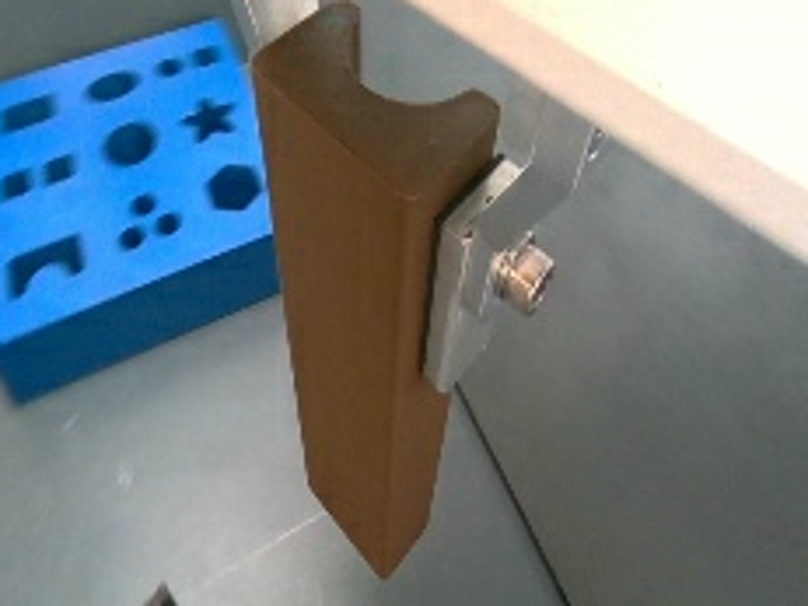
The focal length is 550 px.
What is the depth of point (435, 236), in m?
0.109
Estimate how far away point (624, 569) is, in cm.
30.5
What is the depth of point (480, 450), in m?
0.377
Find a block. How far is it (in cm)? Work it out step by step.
Location: (124, 208)
Endpoints: (69, 65), (152, 344)
Apparent span = √((152 − 69)² + (344 − 65)²) = 291 px
Physical span ≈ 22.7 cm
Distance = focal length × physical span / apparent span = 550 × 22.7 / 291 = 42.9 cm
